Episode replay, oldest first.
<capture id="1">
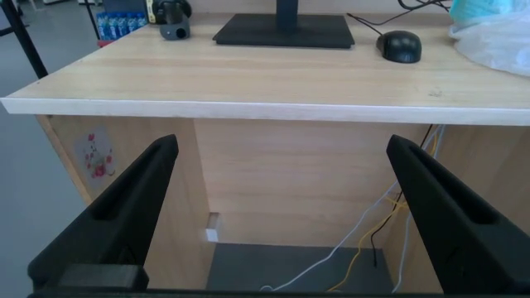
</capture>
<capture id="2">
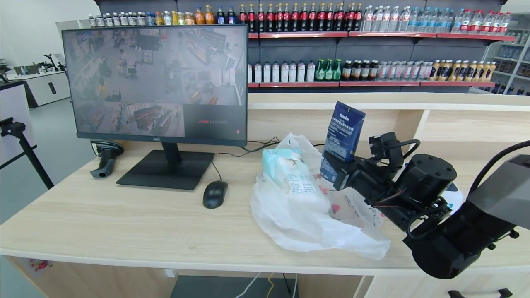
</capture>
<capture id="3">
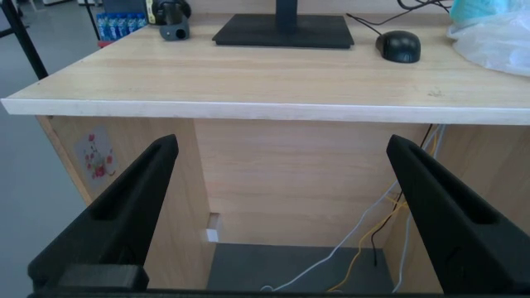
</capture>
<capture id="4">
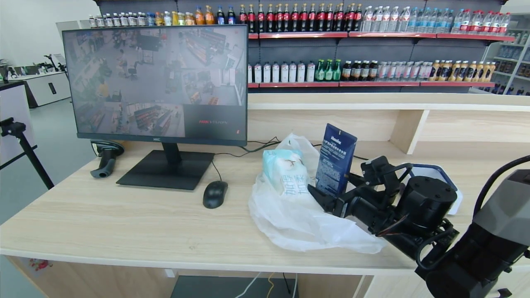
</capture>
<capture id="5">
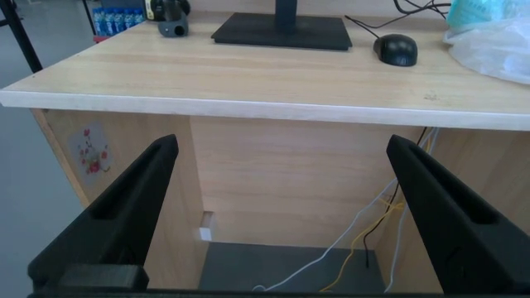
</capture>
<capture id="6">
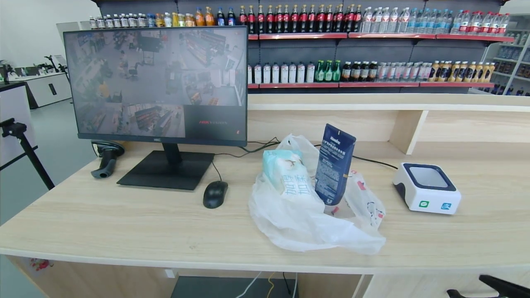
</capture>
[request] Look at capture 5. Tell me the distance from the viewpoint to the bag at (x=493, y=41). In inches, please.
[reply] 13.8
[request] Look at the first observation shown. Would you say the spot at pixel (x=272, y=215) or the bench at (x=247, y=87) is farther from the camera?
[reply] spot at pixel (x=272, y=215)
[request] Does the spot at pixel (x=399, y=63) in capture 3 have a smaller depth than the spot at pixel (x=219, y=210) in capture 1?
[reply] Yes
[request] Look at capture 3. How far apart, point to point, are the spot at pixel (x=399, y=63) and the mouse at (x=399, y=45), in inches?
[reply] 1.0
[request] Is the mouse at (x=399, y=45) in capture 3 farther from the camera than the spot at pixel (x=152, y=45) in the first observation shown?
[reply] No
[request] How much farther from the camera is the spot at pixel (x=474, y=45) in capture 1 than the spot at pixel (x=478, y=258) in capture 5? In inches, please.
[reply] 11.9
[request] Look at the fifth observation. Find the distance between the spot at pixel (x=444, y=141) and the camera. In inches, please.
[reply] 29.2
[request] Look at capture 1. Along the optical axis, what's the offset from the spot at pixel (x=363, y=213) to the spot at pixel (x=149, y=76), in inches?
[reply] -27.7
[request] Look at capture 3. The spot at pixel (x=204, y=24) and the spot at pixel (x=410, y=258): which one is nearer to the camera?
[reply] spot at pixel (x=204, y=24)
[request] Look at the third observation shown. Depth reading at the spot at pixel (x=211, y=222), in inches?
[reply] 42.0
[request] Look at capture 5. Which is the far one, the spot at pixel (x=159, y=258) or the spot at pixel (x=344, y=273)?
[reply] spot at pixel (x=344, y=273)
